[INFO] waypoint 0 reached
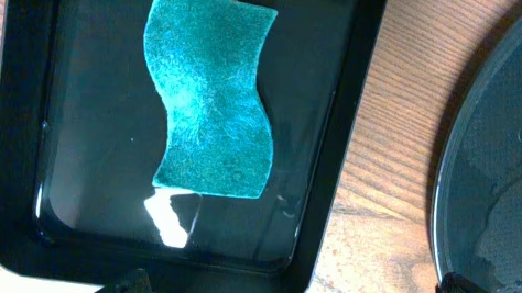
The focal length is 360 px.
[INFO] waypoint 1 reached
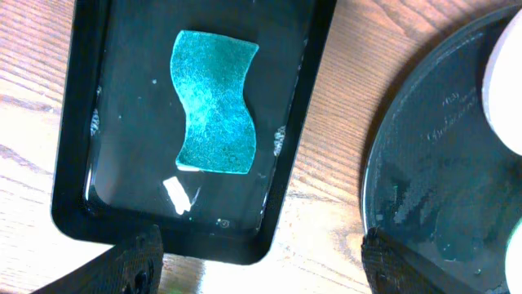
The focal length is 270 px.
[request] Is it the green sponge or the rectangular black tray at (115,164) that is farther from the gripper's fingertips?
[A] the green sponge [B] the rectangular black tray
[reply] B
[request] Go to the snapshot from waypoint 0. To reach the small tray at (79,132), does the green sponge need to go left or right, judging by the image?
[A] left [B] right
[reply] A
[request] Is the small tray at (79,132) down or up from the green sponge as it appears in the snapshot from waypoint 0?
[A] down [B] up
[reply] A
